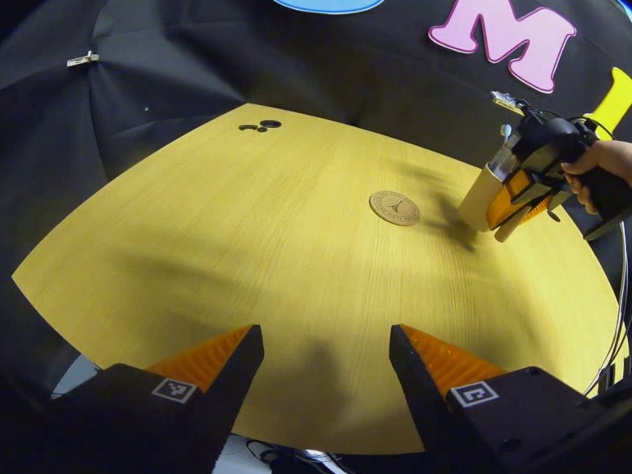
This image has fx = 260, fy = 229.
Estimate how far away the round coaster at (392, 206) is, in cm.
45.7
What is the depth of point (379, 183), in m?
0.495
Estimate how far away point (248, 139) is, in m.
0.522
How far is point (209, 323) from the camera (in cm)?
21.4
